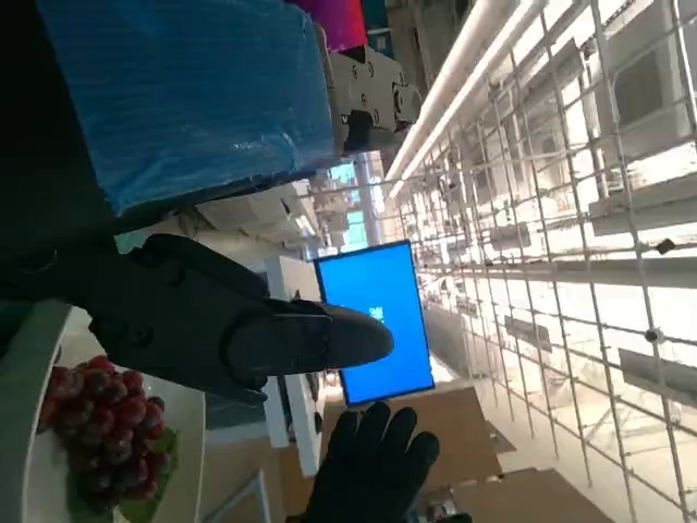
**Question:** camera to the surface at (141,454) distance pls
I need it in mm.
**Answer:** 319 mm

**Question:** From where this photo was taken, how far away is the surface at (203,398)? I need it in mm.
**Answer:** 466 mm

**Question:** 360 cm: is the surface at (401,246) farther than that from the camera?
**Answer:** No

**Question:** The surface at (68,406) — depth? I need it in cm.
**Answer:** 27.5 cm

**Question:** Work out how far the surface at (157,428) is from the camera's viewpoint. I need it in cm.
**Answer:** 32.9 cm

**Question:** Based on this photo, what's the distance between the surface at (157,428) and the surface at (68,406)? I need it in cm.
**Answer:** 7.3 cm

